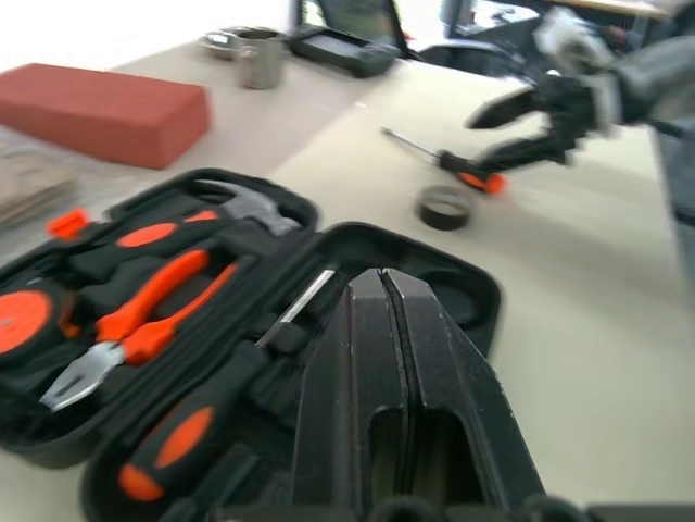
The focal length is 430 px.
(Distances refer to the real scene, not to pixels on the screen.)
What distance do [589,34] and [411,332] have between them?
45.4cm

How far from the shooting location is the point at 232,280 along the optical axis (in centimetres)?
27.4

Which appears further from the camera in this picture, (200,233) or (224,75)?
(224,75)

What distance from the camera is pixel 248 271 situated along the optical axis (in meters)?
0.282

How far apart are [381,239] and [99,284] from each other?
19.6 cm

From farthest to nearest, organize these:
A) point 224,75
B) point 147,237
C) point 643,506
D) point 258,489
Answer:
point 224,75
point 147,237
point 258,489
point 643,506

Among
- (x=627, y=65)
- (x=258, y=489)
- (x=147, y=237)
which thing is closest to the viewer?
(x=258, y=489)

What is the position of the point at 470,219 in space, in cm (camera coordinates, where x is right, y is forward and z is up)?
(11.3, 39.9, 4.1)

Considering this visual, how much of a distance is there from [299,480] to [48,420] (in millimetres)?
211

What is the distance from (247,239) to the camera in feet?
1.016

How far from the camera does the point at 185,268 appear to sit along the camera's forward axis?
28.4 centimetres

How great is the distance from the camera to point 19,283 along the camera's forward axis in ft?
0.838

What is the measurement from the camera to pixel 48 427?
0.205m

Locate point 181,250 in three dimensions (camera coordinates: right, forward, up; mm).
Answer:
(-117, 300, 9)

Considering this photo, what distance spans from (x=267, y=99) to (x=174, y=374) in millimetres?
466

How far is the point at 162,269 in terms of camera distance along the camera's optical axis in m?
0.277

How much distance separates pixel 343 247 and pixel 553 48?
0.295 metres

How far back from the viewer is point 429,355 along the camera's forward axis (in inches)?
2.55

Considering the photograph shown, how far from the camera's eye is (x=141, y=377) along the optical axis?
0.217m

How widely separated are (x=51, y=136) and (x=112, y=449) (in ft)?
1.222

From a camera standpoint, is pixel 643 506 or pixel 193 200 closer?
pixel 643 506

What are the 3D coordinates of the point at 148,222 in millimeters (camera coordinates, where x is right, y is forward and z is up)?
(-149, 319, 31)
